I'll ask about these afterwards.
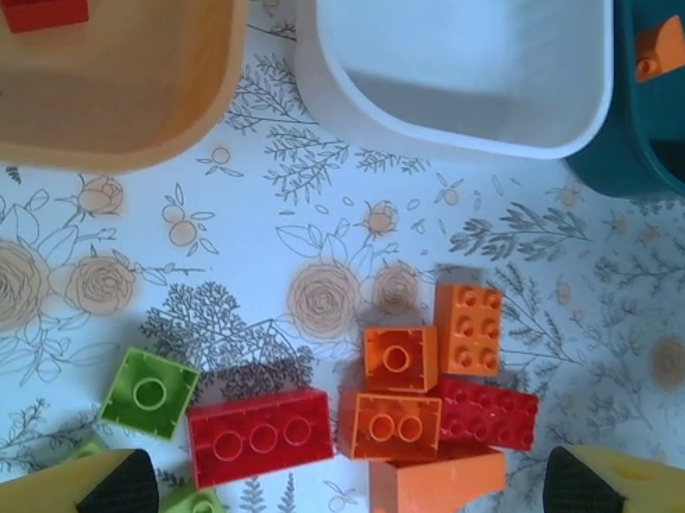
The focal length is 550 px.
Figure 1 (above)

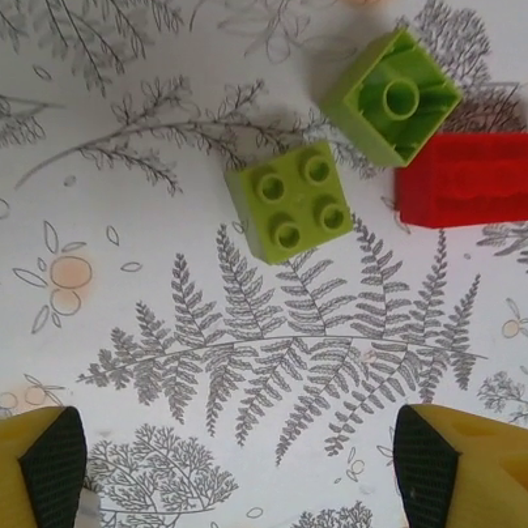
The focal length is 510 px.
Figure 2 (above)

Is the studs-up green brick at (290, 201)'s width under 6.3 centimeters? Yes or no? yes
